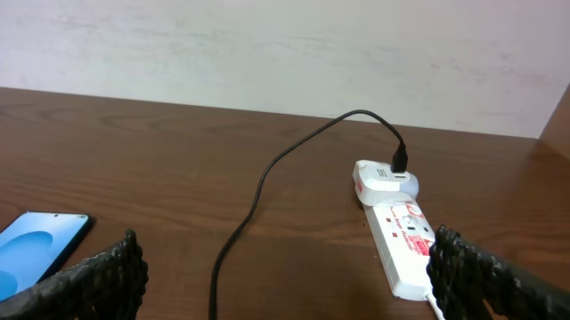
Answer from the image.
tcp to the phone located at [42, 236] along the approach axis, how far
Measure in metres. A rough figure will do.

Roughly 0.15 metres.

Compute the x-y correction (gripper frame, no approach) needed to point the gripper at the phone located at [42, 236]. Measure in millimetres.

Left: 238 millimetres, then down: 116 millimetres.

